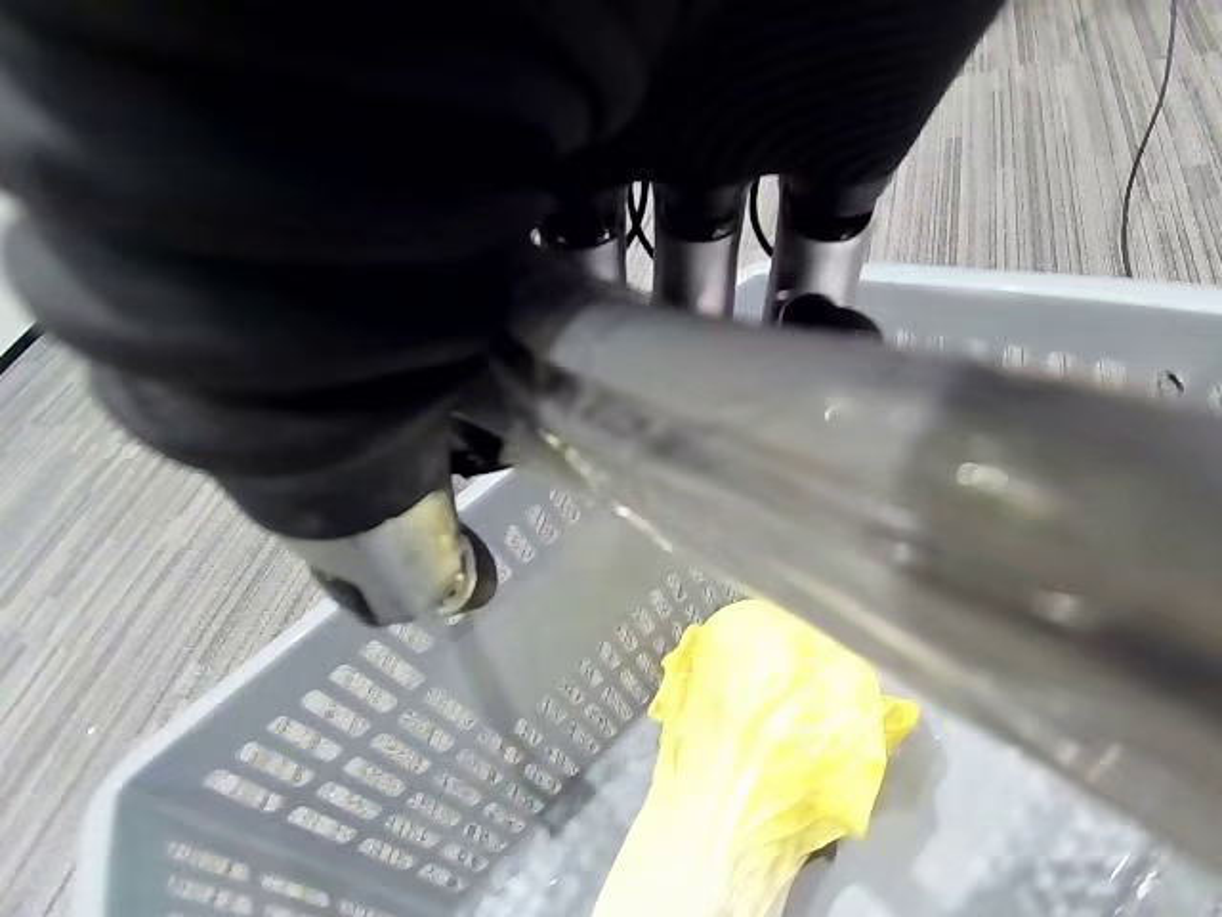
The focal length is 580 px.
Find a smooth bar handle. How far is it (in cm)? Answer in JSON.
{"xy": [917, 497], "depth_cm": 5.0}
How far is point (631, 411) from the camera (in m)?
0.067
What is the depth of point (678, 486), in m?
0.066
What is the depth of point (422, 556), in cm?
9.1
